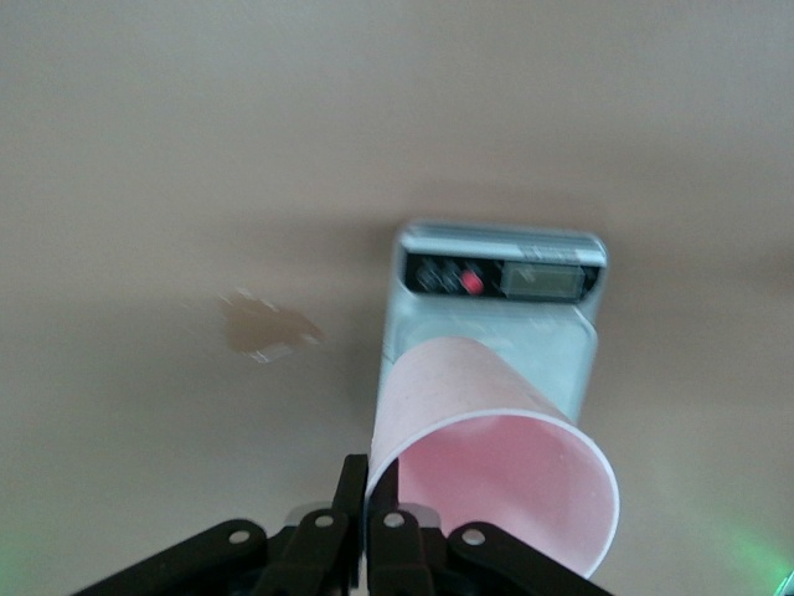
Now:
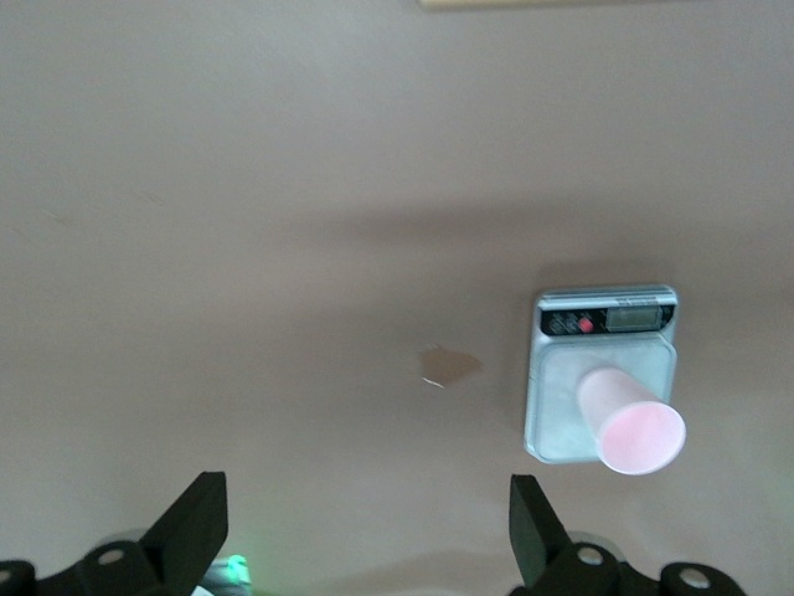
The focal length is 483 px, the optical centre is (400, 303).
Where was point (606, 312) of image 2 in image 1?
[502, 266]
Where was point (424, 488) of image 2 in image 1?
[236, 506]
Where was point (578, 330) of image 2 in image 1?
[461, 290]
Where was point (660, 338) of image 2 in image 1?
[577, 314]
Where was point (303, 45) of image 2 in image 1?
out of view
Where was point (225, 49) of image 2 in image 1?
out of view
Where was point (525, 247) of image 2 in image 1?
[388, 149]
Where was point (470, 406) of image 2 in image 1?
[302, 393]
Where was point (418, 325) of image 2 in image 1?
[217, 260]
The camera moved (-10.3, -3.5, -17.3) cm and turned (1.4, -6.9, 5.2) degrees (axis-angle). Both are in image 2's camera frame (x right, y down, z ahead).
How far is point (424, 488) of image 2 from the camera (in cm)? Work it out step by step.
In image 1: (236, 506)
Lens distortion: small
With the camera's turn undone = (236, 506) rotated by (-1.4, 6.9, -5.2) degrees = (316, 525)
Shift in x = 316 − 424 = -108 px
Pixels from centre = 316 − 400 = -84 px
Depth = (focal length × move right − pixels from centre × move ahead) ÷ shift = (483 × (-10.3) − (-84) × (-17.3)) ÷ (-108) = (-4974.9 − 1453.2) ÷ (-108) = -6428.1 ÷ (-108) = 59.5 cm
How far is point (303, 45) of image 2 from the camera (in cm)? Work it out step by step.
In image 1: out of view, so can't triangulate
Depth ≈ 40.2 cm
